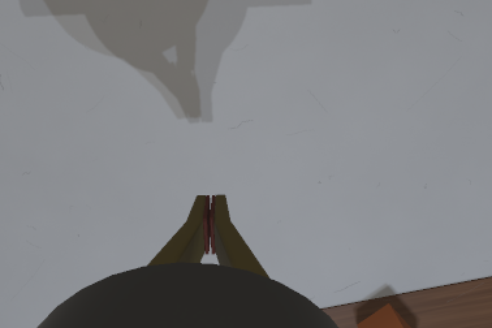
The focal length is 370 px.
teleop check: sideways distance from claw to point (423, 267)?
12.3 centimeters right
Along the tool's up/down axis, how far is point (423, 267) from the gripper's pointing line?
6.7 centimeters down
